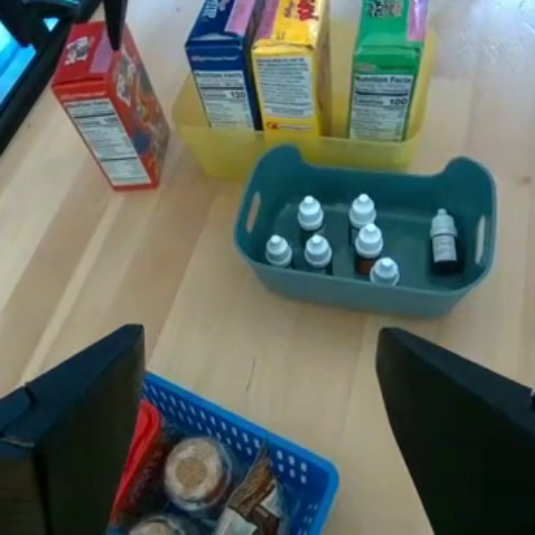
Operator: Which has the larger distance to the camera, the blue basket seen at 307,473 or the red carton seen at 103,89?
a. the blue basket
b. the red carton
Robot: b
Operator: The red carton seen at 103,89 length?
a. 14 centimetres
b. 46 centimetres
c. 25 centimetres
Robot: a
